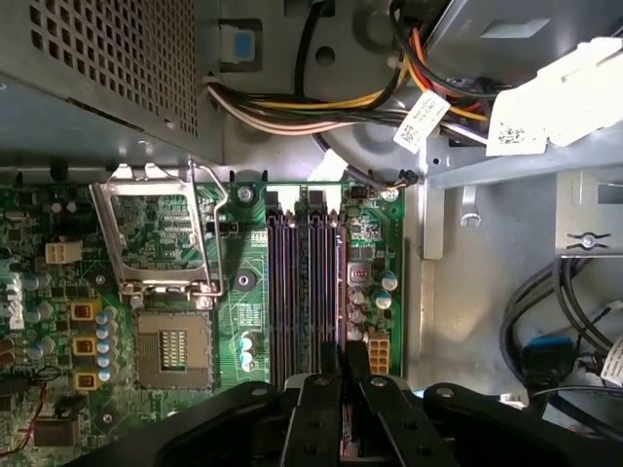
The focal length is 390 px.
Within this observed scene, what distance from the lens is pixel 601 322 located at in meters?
0.206

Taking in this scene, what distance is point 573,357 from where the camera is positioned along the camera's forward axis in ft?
0.626

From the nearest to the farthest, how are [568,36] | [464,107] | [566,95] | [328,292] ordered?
[566,95] → [568,36] → [464,107] → [328,292]

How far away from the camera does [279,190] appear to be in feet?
0.598

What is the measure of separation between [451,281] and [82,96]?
0.188 metres

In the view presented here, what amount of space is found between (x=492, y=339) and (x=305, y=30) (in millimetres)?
193

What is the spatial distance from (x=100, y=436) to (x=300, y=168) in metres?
0.179

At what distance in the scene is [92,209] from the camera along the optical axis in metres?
0.193

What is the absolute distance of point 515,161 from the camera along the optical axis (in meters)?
0.101

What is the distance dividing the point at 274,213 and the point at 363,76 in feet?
0.279

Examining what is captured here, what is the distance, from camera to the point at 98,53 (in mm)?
89

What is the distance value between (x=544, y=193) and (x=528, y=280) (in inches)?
1.90

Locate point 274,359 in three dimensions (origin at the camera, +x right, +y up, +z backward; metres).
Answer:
(-0.019, -0.062, -0.194)

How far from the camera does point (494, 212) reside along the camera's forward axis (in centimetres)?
20.7

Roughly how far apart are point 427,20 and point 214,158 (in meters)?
0.109

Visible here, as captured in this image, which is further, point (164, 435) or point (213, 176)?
point (213, 176)

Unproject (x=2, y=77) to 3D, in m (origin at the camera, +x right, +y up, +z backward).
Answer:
(-0.050, 0.026, -0.062)

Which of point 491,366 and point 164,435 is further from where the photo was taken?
point 491,366

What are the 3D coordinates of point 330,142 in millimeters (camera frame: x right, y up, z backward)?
(9, 49, -198)

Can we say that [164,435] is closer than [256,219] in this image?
Yes

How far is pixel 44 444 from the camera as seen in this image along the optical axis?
203mm

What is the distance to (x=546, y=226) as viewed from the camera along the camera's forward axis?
0.679ft

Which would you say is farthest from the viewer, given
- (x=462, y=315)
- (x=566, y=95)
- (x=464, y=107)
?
(x=462, y=315)
